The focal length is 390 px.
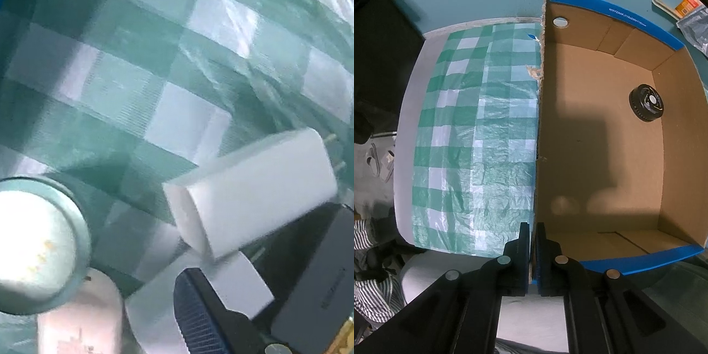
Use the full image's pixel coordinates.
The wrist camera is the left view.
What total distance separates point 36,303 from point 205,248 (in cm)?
6.1

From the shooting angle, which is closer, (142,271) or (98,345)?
(98,345)

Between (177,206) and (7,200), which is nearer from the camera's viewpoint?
(7,200)

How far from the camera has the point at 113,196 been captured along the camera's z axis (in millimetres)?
171

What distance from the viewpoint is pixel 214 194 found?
131 millimetres

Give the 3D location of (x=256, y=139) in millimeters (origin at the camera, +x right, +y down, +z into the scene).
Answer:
(39, -18, 187)

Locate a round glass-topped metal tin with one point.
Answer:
[21, 242]

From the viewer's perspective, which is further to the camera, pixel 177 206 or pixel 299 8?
pixel 299 8

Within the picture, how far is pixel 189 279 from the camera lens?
10.8cm

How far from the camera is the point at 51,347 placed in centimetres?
14.3

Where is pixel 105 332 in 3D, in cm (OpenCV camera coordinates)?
(-2.6, 6.3, 14.7)

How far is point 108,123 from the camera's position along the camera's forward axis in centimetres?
17.0

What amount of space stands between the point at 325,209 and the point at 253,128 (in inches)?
2.03

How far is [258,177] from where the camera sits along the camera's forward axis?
0.136m

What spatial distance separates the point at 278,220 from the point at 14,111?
0.119 meters

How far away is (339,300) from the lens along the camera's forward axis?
0.523ft

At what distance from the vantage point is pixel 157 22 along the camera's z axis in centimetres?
17.5

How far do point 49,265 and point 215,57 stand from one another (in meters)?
0.126
